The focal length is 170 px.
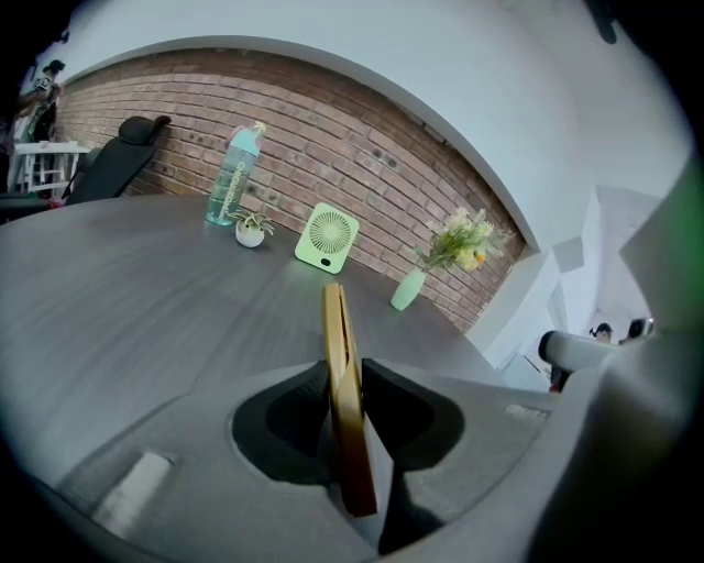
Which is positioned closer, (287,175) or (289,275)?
(289,275)

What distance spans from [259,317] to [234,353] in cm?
6.3

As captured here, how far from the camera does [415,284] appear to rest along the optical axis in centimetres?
43.6

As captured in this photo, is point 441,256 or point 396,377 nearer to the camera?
point 396,377

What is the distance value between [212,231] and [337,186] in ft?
1.547

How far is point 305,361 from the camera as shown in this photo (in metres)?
0.171

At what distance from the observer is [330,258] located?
0.441 meters

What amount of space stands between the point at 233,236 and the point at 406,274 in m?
0.716

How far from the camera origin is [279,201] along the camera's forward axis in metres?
0.599

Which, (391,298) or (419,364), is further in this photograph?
(391,298)

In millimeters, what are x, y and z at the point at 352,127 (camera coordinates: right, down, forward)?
(11, -596, 514)

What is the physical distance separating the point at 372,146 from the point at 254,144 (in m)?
0.456

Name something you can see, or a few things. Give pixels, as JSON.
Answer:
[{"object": "calculator", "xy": [336, 320]}]

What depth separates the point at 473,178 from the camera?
63.0 cm

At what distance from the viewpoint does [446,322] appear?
61.8 centimetres

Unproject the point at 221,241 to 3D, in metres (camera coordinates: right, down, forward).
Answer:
(-0.269, -0.080, 0.294)

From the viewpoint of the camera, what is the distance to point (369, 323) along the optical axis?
1.039 ft

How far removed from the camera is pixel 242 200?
1.882ft
